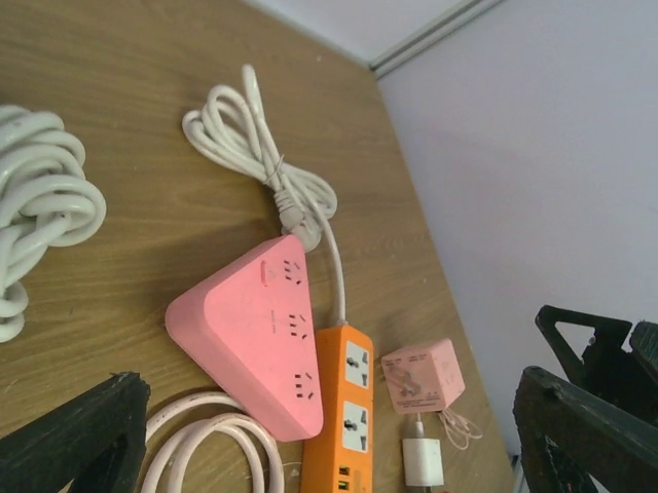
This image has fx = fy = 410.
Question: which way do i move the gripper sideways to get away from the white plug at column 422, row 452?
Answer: left

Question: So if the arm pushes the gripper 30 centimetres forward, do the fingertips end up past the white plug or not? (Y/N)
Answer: Y

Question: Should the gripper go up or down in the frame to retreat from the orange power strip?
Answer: up

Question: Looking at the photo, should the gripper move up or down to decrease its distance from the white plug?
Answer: down

